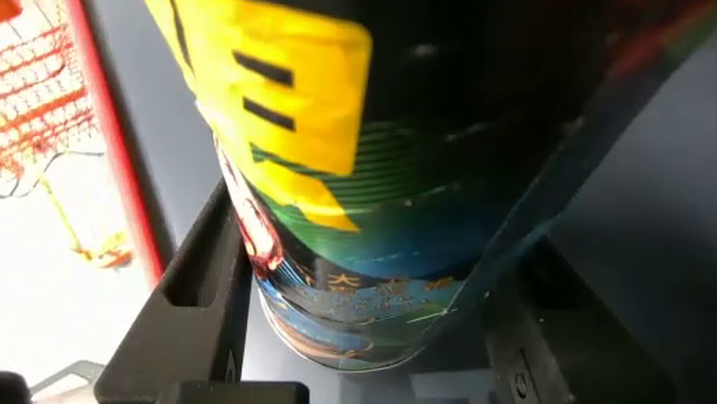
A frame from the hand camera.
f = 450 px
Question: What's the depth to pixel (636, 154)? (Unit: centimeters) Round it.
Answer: Approximately 22 centimeters.

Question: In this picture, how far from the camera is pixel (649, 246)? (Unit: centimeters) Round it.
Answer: Approximately 20 centimeters.

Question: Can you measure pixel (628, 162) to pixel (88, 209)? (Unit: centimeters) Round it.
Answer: Approximately 124 centimeters.

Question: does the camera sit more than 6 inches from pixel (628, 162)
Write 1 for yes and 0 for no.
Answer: 1

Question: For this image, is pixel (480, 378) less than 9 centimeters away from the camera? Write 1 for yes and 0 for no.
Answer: 0

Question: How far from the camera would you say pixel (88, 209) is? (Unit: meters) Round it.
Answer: Approximately 1.14 meters.

